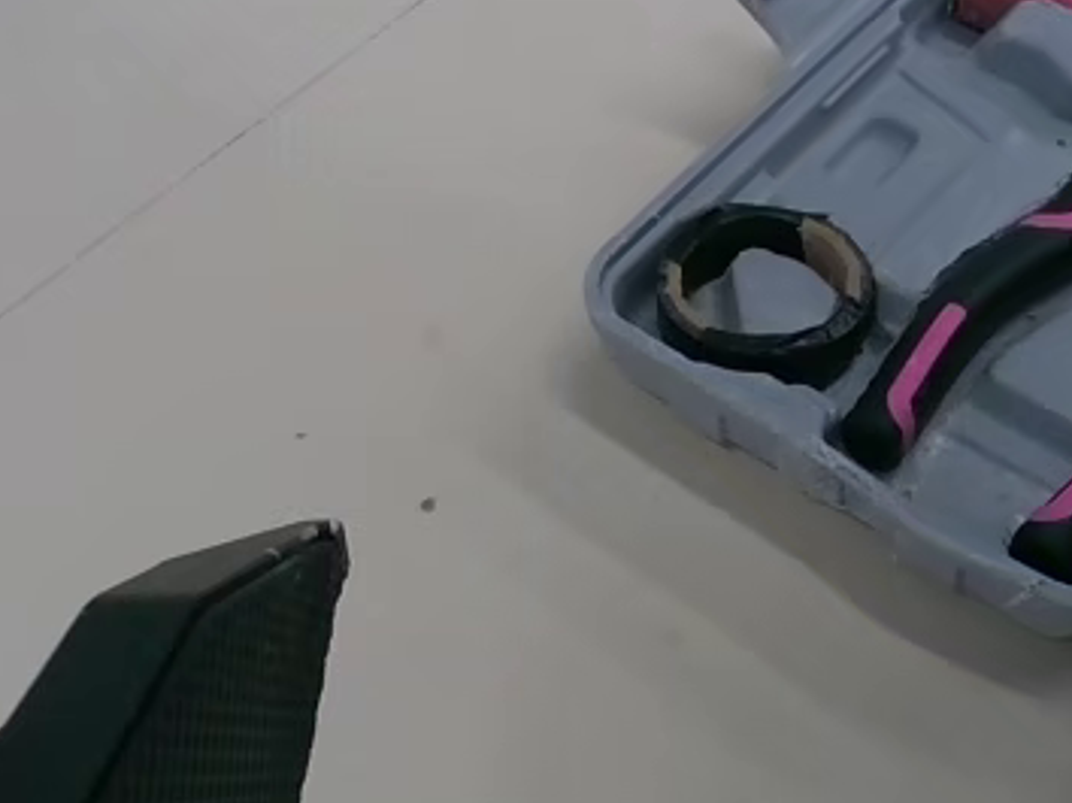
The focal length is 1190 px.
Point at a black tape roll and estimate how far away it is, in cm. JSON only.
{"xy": [816, 353], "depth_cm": 22.1}
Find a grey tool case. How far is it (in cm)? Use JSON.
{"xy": [909, 125], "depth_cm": 26.2}
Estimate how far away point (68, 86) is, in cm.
31.7
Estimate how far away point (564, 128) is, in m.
0.285
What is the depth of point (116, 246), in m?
0.280
